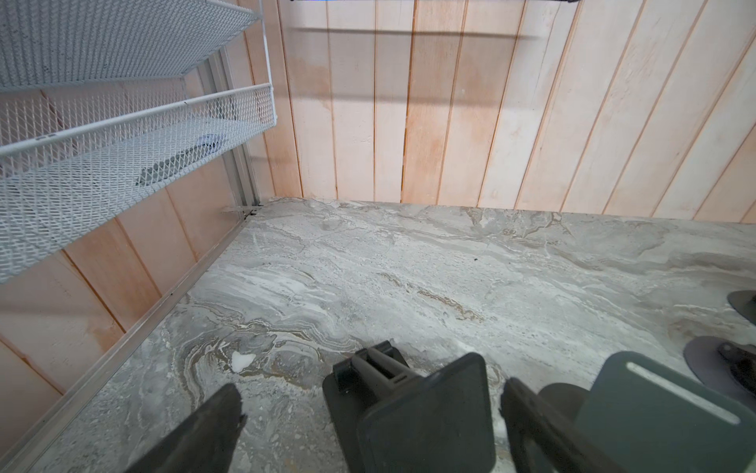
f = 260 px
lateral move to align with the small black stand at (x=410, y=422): 1.6cm to the right.
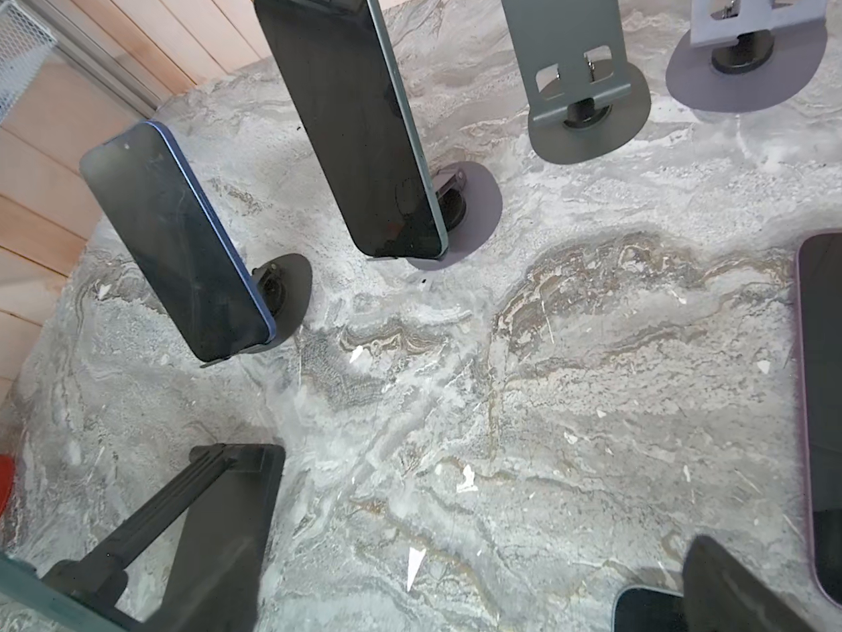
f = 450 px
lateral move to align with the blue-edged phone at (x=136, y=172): 21.6cm to the left.
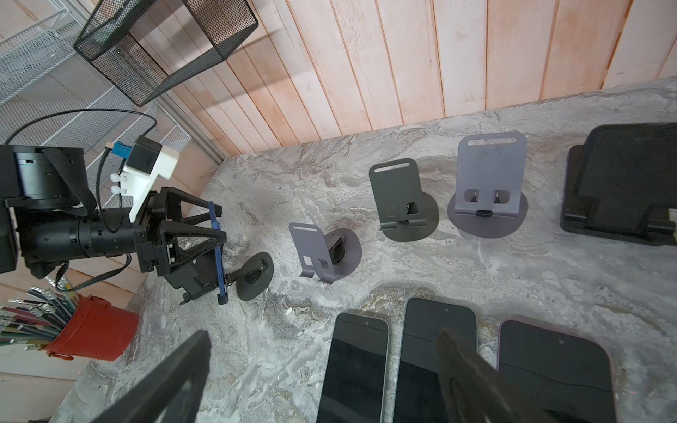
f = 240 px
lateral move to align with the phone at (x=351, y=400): 2.8cm to the right.
